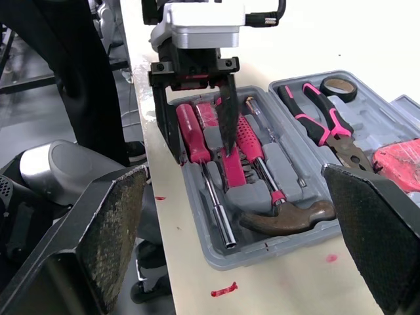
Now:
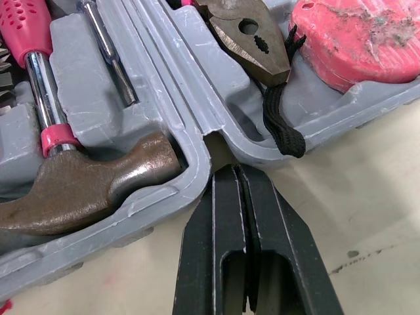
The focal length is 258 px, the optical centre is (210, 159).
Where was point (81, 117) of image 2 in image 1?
[289, 189]
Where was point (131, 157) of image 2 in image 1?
[316, 208]
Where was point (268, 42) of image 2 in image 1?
[365, 167]
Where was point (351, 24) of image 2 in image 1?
[405, 165]
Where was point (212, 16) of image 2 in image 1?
[337, 152]
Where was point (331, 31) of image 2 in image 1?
[396, 167]
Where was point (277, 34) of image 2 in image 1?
[370, 165]
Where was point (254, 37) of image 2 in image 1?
[359, 164]
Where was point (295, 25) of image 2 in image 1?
[376, 161]
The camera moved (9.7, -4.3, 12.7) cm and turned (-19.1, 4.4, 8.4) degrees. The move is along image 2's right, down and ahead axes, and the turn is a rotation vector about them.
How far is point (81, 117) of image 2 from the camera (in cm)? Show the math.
Match in image 1: (289, 189)
Lens distortion: small
With the camera's turn undone = (289, 189) rotated by (19.1, -4.4, -8.4) degrees = (266, 92)
Disparity in x = 266 - 81 = 185 px
Pixels from centre = 266 - 210 = 56 px
Depth = (focal length × move right - pixels from centre × move ahead) / disparity = (258 × 9.7 - 56 × 12.7) / 185 = (2502.6 - 711.2) / 185 = 1791.4 / 185 = 9.7 cm
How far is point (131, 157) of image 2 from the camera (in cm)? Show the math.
Match in image 1: (316, 208)
Lens distortion: small
With the camera's turn undone = (316, 208) rotated by (19.1, -4.4, -8.4) degrees = (293, 107)
Disparity in x = 293 - 131 = 162 px
Pixels from centre = 293 - 210 = 83 px
Depth = (focal length × move right - pixels from centre × move ahead) / disparity = (258 × 9.7 - 83 × 12.7) / 162 = (2502.6 - 1054.1) / 162 = 1448.5 / 162 = 8.9 cm
